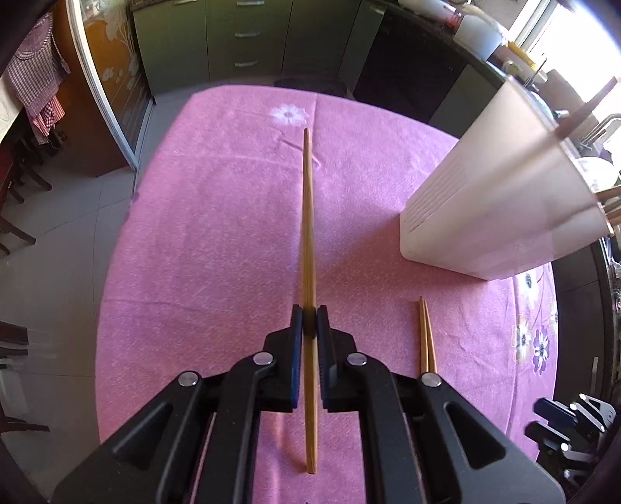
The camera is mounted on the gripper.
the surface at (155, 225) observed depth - 16.9 cm
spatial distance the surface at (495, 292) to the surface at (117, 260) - 37.4 cm
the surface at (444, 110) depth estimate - 69.4 cm
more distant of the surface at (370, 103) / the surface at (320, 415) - the surface at (370, 103)
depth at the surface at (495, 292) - 20.4 cm
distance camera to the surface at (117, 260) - 15.2 cm
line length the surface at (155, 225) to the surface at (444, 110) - 100.3 cm
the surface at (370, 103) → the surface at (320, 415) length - 145.3 cm
